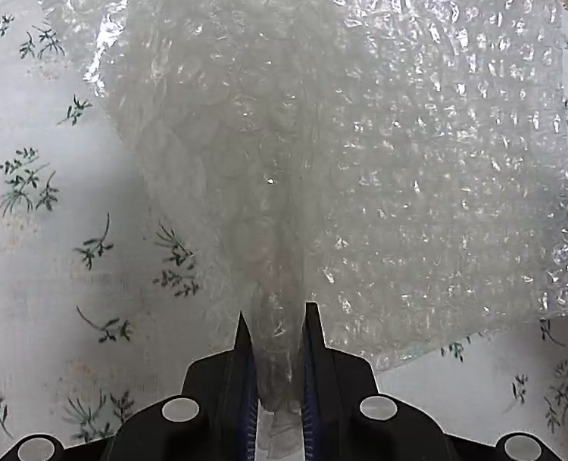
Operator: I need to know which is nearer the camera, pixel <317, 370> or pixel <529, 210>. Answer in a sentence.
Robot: Of pixel <317, 370> and pixel <529, 210>, nearest the camera position is pixel <317, 370>.
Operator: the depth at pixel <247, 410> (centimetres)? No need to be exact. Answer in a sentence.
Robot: The camera's distance to pixel <247, 410> comes out to 8 centimeters.
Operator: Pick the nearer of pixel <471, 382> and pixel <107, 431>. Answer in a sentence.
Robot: Comparing how far pixel <471, 382> and pixel <107, 431> are from the camera, the nearer is pixel <107, 431>.
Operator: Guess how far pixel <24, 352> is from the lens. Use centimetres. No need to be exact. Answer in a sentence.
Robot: The image puts pixel <24, 352> at a depth of 20 centimeters.
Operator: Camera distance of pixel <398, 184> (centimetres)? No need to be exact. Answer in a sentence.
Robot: The camera's distance to pixel <398, 184> comes out to 14 centimeters.
